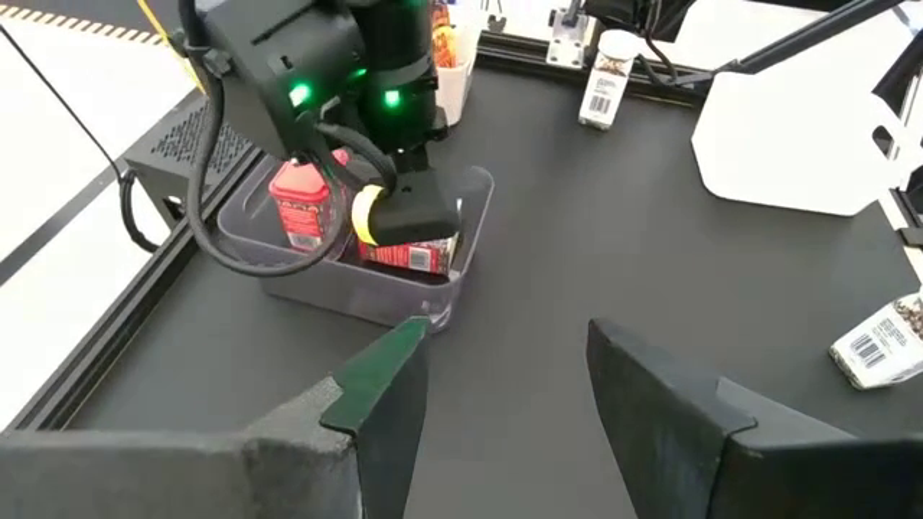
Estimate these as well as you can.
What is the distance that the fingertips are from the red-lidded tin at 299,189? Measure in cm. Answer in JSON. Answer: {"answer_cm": 30.6}
